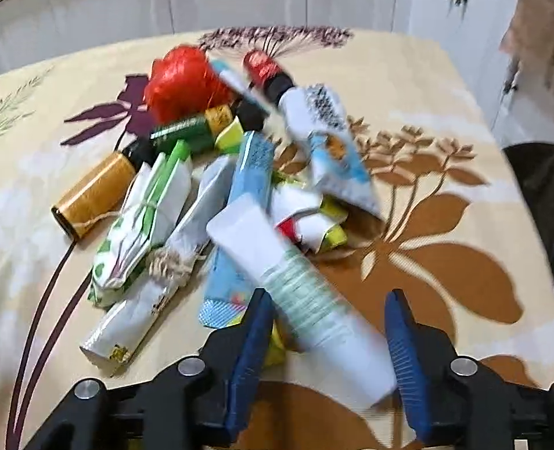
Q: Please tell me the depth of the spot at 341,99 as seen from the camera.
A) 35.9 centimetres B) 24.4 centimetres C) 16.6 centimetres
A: B) 24.4 centimetres
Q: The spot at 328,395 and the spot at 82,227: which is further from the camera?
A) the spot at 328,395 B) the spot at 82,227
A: B) the spot at 82,227
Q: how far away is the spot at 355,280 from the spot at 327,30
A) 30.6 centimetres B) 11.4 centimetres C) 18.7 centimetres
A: A) 30.6 centimetres
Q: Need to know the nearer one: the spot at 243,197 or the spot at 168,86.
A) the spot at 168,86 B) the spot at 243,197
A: B) the spot at 243,197
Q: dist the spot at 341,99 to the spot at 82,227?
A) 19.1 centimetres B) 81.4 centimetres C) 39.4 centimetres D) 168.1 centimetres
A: A) 19.1 centimetres
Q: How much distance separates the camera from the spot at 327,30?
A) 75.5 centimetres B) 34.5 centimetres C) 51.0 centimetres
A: B) 34.5 centimetres
